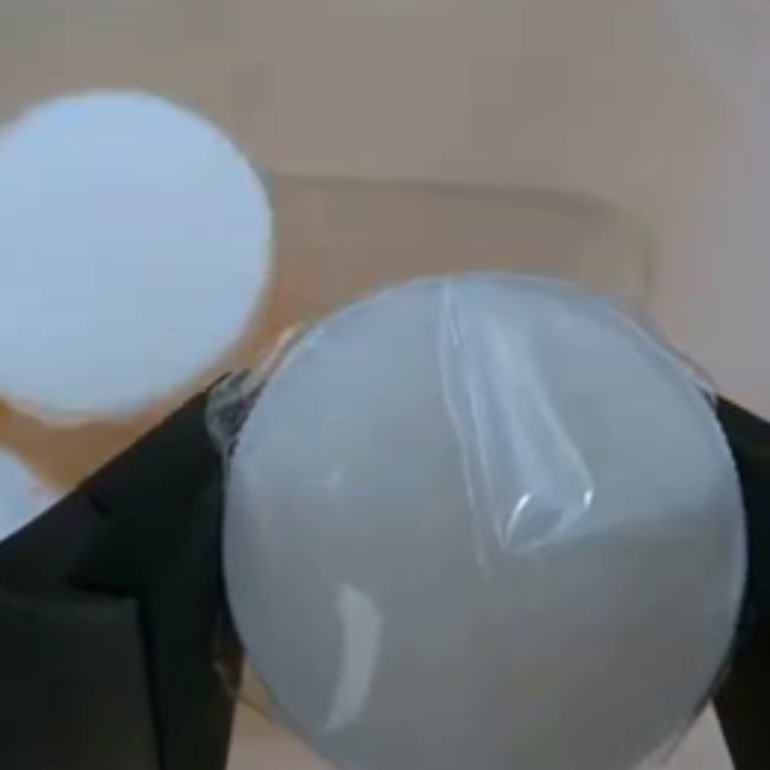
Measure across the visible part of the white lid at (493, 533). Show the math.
Real size: about 4.4 cm
Edge pixels: (225, 529), (741, 537)
Apparent size = sqrt((741 - 225)^2 + (537 - 529)^2) = 516 px
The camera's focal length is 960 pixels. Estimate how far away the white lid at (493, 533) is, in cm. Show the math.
Distance from the camera = focal length * real size / apparent size = 960 * 4.4 / 516 = 8.2 cm
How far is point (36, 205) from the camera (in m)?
0.14
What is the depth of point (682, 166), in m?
0.21
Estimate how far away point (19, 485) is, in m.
0.13
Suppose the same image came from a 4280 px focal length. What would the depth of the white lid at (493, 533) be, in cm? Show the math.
Distance from the camera = focal length * real size / apparent size = 4280 * 4.4 / 516 = 36.5 cm
